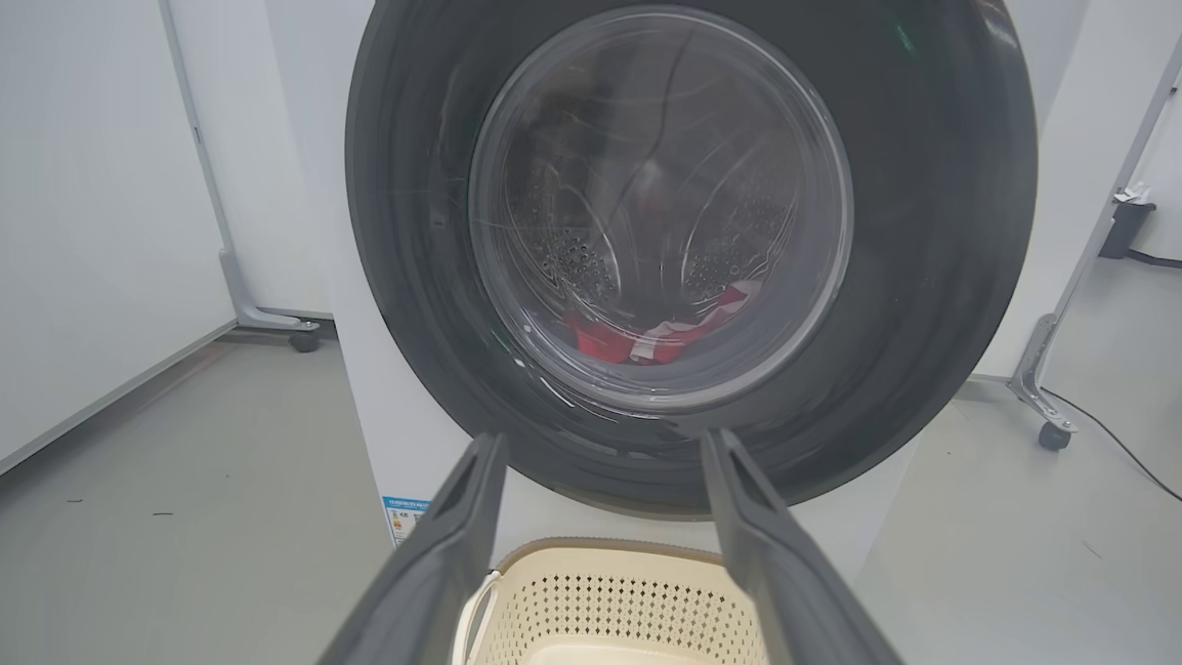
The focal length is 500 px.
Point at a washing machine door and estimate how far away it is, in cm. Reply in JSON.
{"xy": [657, 204], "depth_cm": 41.4}
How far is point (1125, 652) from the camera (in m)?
0.539
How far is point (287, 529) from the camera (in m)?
0.658
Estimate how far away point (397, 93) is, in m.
0.338
